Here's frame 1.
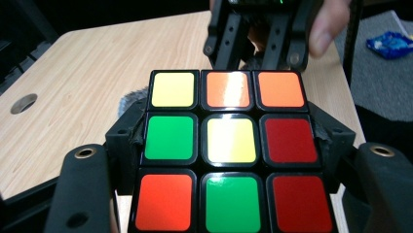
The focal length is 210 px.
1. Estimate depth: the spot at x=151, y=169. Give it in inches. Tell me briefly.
Roughly 2.8 inches from the viewpoint.
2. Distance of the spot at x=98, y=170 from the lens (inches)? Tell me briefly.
I'd say 2.4 inches.
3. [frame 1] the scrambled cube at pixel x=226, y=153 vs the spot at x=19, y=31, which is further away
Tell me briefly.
The farther one is the spot at x=19, y=31.
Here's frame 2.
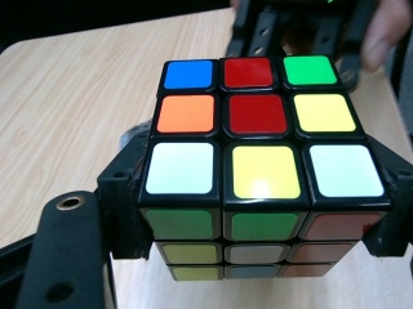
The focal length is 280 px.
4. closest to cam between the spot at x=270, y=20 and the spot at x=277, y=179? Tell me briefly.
Closer: the spot at x=277, y=179
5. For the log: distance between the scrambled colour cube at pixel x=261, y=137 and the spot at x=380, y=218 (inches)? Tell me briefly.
I get 1.4 inches.
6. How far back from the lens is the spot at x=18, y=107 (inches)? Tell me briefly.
The depth is 15.9 inches.
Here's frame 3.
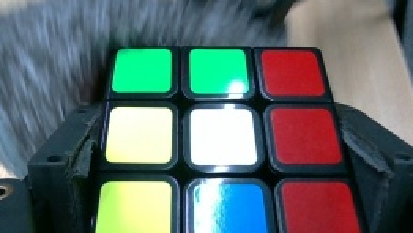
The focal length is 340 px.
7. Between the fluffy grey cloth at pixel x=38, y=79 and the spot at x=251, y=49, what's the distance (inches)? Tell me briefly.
Just about 2.6 inches.
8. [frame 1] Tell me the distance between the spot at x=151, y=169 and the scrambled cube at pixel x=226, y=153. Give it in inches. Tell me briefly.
The distance is about 1.0 inches.
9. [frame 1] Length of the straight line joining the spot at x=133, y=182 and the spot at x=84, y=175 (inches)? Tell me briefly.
It comes to 0.8 inches.
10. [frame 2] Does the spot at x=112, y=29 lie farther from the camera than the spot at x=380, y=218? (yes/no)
Yes.
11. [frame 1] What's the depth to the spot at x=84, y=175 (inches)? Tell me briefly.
Somewhere near 2.3 inches.
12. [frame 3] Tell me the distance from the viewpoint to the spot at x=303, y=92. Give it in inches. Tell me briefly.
That's 3.6 inches.
